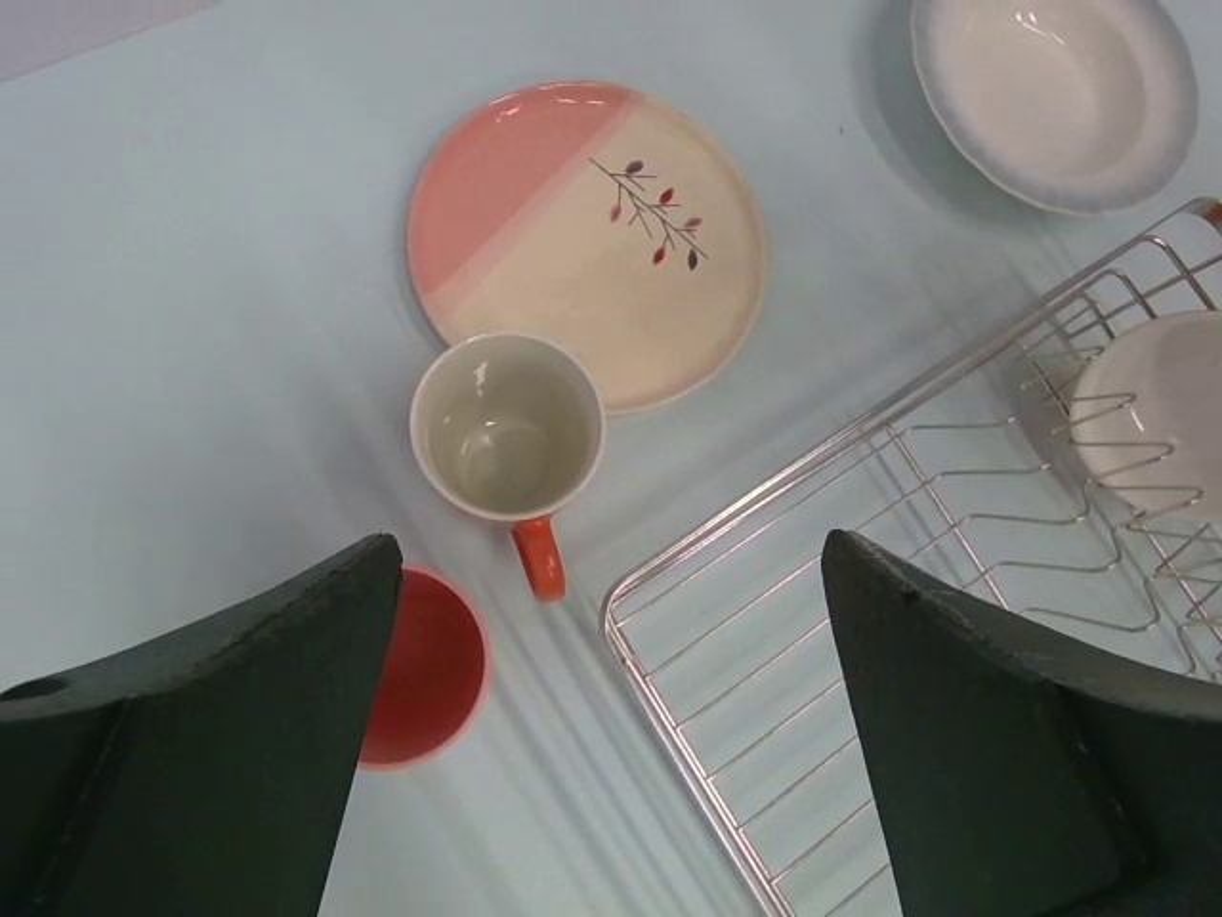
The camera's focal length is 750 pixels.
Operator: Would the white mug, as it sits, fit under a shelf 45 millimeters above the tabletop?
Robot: no
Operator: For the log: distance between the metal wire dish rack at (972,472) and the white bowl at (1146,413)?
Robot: around 96 millimeters
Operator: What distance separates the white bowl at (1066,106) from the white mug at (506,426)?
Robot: around 451 millimeters
